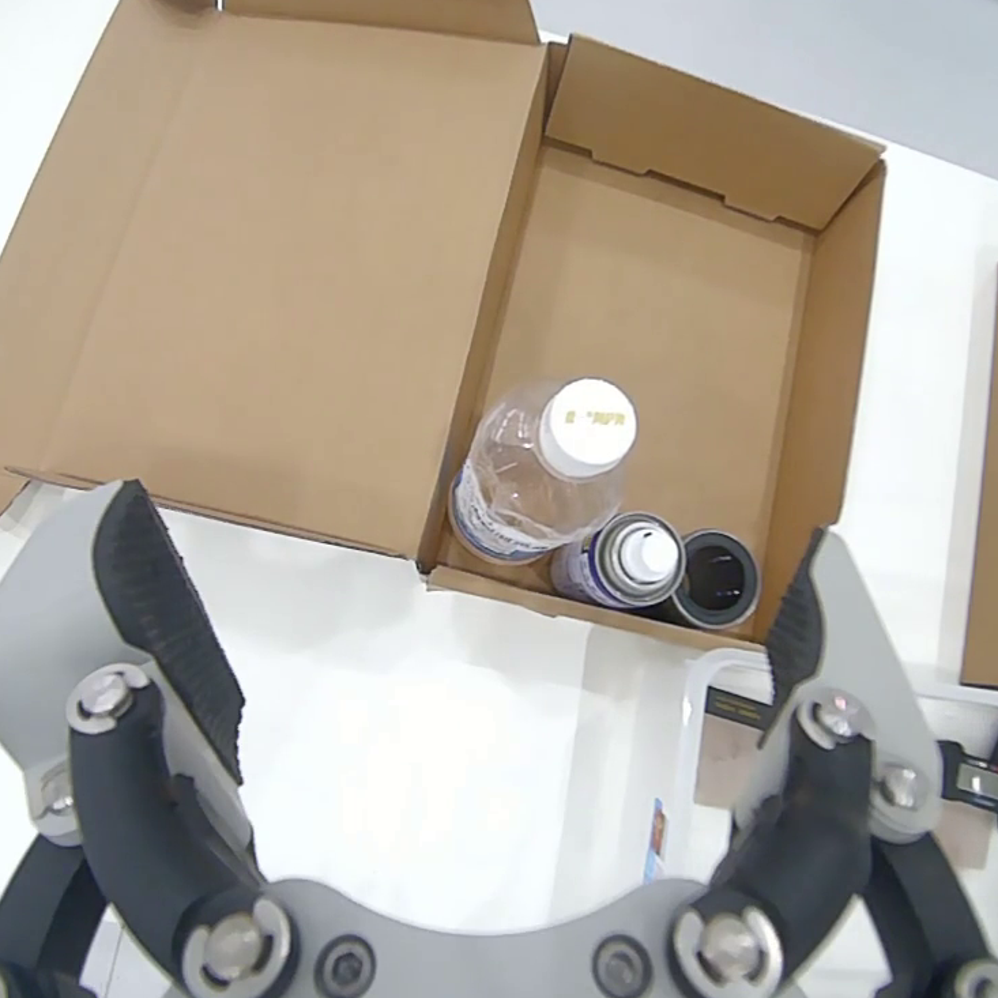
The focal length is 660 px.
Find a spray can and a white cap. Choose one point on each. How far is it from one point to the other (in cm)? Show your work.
Spray can: pixel (628, 565), depth ≈ 29.8 cm
White cap: pixel (586, 421), depth ≈ 21.2 cm
Gap across the image ≈ 6.2 cm
Depth gap = 29.8 - 21.2 = 8.6 cm
Distance = sqrt(gap across the image^2 + depth gap^2) = sqrt(6.2^2 + 8.6^2) = 10.6 cm
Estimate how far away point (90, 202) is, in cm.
36.1
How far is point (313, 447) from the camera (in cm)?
32.6
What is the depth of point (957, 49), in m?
1.579
